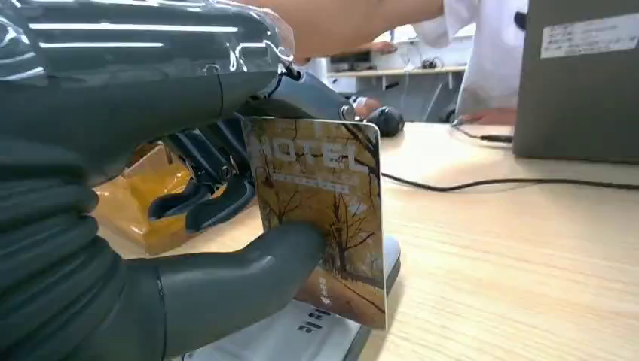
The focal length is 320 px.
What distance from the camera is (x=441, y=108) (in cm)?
243.7

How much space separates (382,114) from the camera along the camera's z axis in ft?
1.81
